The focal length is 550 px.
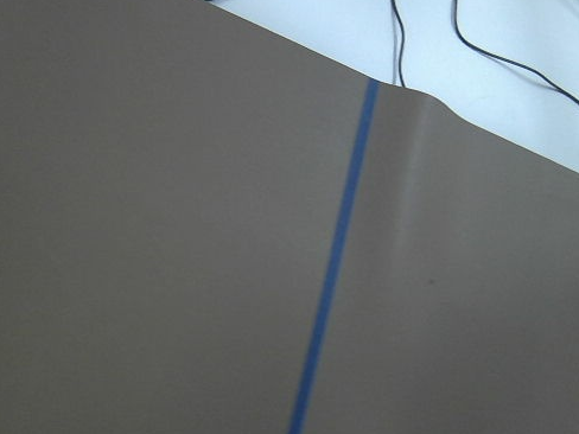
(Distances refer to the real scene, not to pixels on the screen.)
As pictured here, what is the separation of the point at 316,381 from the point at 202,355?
87mm

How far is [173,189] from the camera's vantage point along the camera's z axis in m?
0.381

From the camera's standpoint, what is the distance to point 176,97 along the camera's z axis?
0.395 m

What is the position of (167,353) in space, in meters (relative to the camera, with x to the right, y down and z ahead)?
(-0.080, 0.090, 0.357)

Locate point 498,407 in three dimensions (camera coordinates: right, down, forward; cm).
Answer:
(17.1, 15.6, 45.7)

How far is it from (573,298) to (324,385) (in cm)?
26.6

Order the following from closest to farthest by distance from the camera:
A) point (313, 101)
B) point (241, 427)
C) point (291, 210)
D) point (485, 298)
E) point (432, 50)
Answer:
1. point (241, 427)
2. point (291, 210)
3. point (313, 101)
4. point (485, 298)
5. point (432, 50)

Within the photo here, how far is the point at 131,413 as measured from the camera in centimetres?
34.0

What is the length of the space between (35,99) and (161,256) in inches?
5.21

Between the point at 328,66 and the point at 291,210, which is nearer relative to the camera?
the point at 291,210

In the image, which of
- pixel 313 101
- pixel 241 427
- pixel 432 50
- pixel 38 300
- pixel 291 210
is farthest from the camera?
pixel 432 50

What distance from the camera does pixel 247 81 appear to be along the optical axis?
0.421m

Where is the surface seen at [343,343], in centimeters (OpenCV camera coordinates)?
(4.0, 9.4, 41.1)

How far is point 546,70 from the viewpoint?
0.723 metres

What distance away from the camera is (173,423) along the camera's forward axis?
0.349m

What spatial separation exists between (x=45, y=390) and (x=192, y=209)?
5.87 inches

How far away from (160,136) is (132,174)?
0.115ft

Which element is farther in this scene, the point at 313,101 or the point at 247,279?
the point at 313,101

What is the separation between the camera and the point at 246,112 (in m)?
0.416

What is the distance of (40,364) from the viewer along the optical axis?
0.324 meters

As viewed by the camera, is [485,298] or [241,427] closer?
[241,427]

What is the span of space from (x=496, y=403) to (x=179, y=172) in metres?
0.316

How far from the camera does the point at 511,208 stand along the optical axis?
0.505 m
